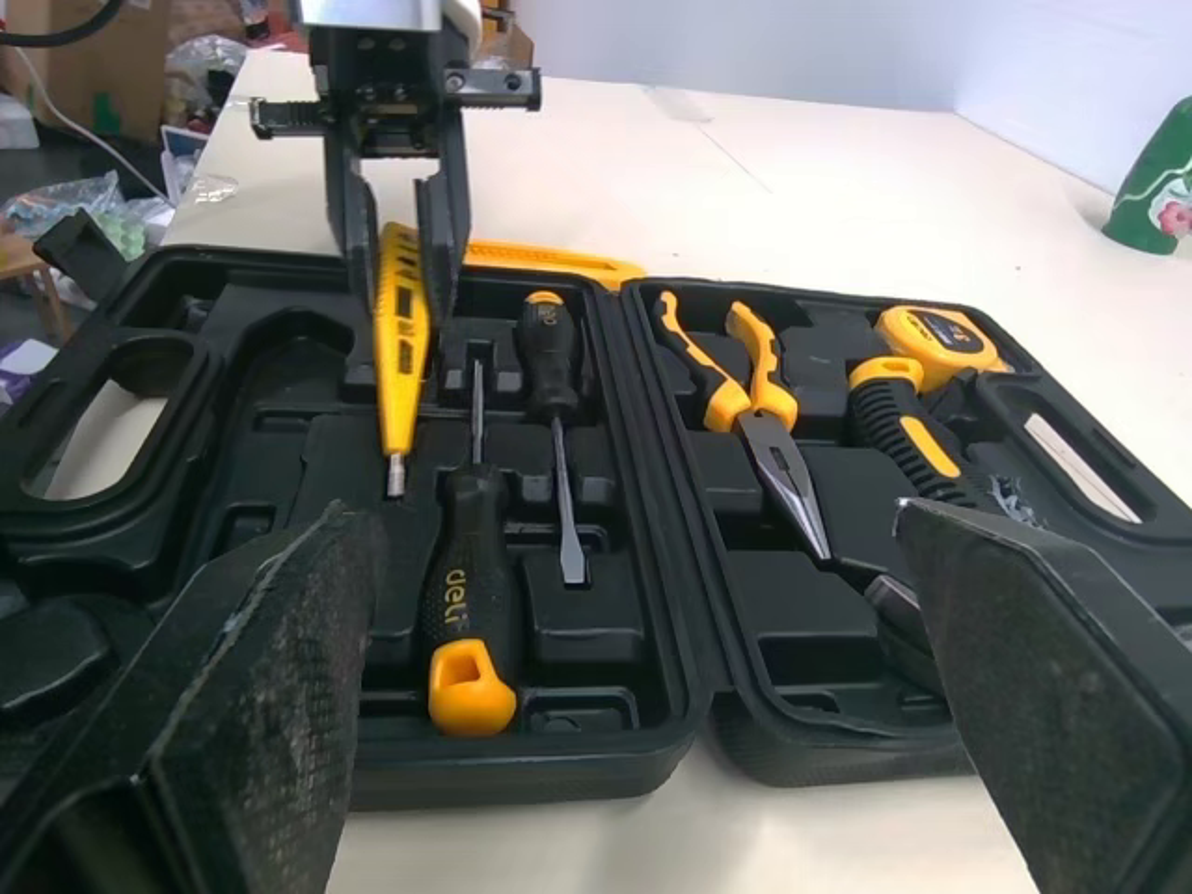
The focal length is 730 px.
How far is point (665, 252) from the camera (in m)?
0.432
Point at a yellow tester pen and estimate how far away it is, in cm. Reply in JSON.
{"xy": [399, 315], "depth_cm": 25.8}
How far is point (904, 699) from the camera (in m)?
0.192
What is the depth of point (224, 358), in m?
0.255
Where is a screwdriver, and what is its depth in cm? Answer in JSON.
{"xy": [544, 326], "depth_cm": 28.8}
